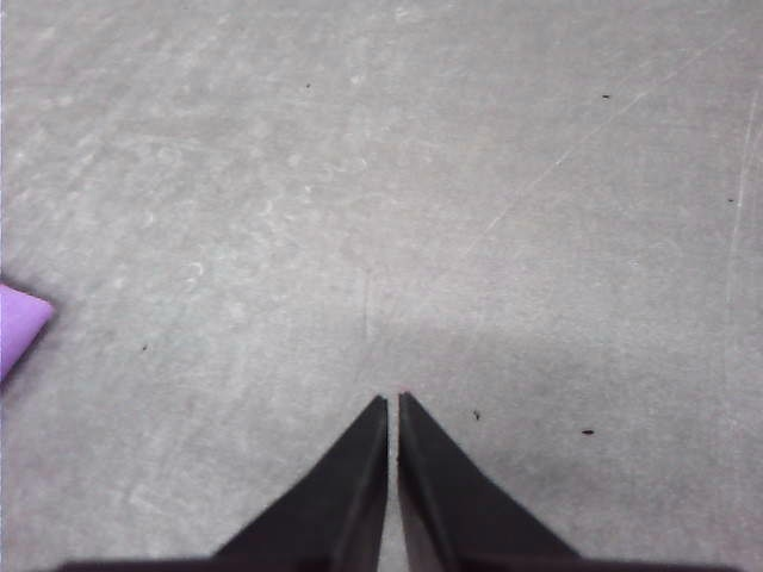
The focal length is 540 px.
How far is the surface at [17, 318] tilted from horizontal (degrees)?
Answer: 5 degrees.
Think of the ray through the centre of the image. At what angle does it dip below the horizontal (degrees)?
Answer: 56 degrees.
